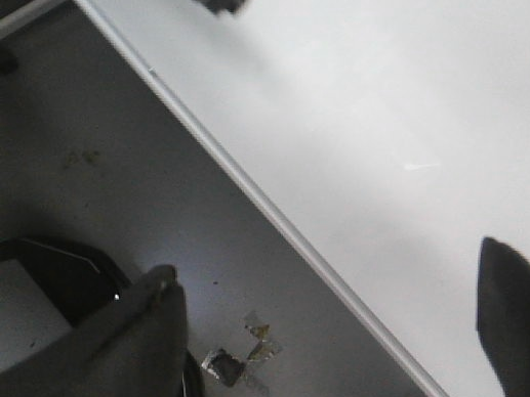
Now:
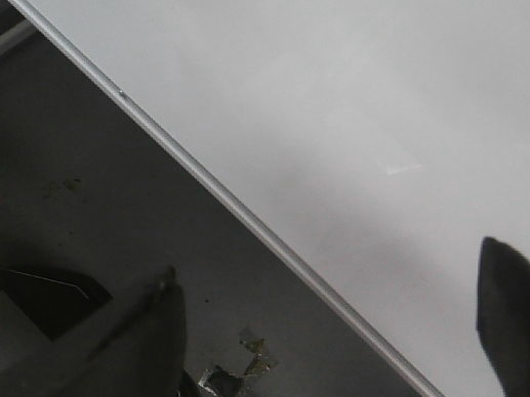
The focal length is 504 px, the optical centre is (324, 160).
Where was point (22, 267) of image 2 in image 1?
[36, 235]
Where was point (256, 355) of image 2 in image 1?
[260, 341]
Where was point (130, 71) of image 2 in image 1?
[161, 49]
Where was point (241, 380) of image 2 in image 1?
[244, 364]
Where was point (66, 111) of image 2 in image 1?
[89, 83]
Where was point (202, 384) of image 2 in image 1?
[205, 365]
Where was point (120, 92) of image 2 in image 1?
[149, 70]
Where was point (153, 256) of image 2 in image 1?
[165, 234]
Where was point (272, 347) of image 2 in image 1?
[277, 334]
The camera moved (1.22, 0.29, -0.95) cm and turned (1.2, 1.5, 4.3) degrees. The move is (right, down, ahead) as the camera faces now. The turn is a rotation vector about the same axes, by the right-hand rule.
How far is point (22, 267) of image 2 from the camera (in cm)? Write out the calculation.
In image 1: (36, 235)
Lens distortion: small
Corrected for the turn = (36, 235) rotated by (-1.2, -1.5, -4.3) degrees = (24, 269)
Shift in x = 24 − 22 = 2 px, too small to triangulate
Estimated depth ≈ 103.3 cm
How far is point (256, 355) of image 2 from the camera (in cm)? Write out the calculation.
In image 1: (260, 341)
Lens distortion: small
Corrected for the turn = (260, 341) rotated by (-1.2, -1.5, -4.3) degrees = (260, 358)
Shift in x = 260 − 256 = 4 px, too small to triangulate
Estimated depth ≈ 107.3 cm
